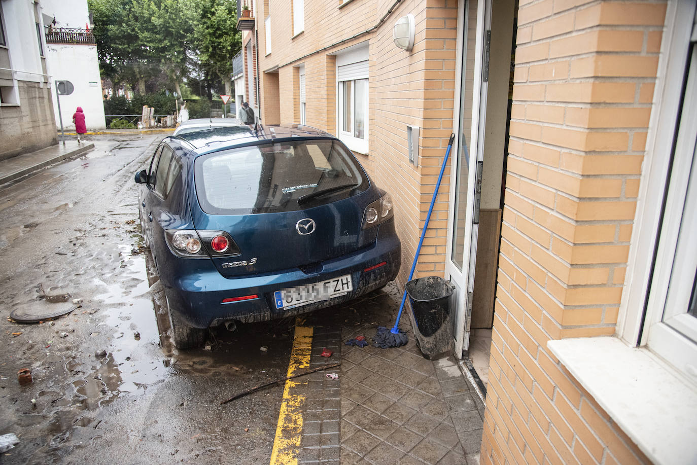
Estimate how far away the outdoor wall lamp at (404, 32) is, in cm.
426.2
